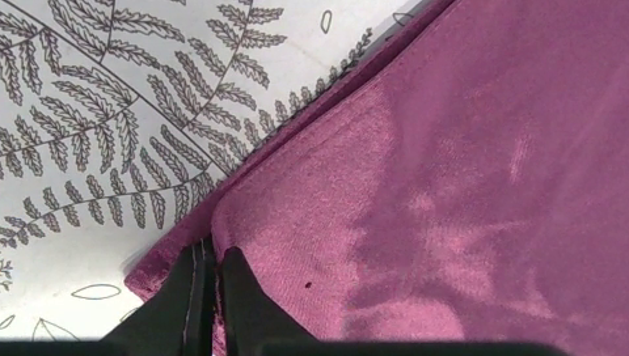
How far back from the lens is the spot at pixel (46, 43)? 107 millimeters
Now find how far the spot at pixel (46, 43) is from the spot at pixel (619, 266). 213 millimeters
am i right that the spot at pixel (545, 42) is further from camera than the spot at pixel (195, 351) Yes
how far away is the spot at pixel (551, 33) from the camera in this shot 158 millimeters
